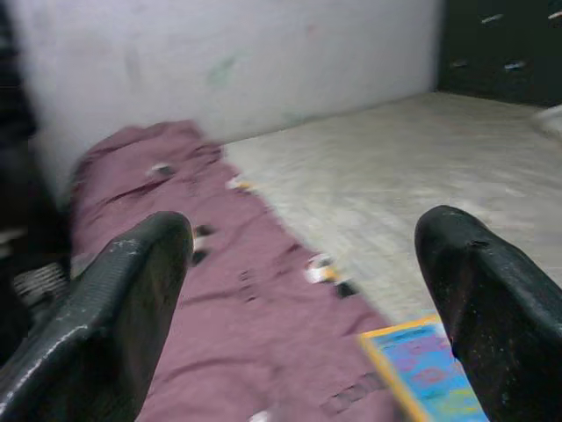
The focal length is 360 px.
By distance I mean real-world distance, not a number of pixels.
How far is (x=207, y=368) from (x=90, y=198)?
0.711 metres

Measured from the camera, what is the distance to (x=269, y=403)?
0.447m

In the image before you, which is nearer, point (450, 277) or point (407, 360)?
point (450, 277)

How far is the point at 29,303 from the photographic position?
3.109 ft

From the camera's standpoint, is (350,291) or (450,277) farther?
(350,291)

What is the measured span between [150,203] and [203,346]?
0.526 meters

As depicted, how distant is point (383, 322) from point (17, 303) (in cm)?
94.2

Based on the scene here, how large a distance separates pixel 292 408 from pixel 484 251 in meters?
0.429

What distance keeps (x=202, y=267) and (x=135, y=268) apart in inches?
26.73

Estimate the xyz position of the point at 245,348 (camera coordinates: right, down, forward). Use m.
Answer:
(-0.058, 0.209, 0.537)

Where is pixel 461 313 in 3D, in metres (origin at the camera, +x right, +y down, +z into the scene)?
(0.039, 0.023, 0.078)

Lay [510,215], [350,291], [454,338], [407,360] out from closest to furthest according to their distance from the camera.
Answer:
[454,338] → [407,360] → [350,291] → [510,215]

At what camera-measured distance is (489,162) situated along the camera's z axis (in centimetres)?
103.5

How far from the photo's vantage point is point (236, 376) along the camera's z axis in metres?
0.497

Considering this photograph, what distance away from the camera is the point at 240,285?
66.3cm

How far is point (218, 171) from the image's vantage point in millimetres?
1103

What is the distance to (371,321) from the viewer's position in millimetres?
563

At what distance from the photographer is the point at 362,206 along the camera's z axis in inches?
34.96

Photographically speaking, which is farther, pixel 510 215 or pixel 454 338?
pixel 510 215

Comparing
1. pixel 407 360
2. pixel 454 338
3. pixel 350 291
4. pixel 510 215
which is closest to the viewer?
pixel 454 338

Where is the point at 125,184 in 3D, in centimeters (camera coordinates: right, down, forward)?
(-45.7, -7.1, 102.9)

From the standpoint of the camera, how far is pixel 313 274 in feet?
2.175

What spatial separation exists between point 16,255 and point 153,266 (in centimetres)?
111.7
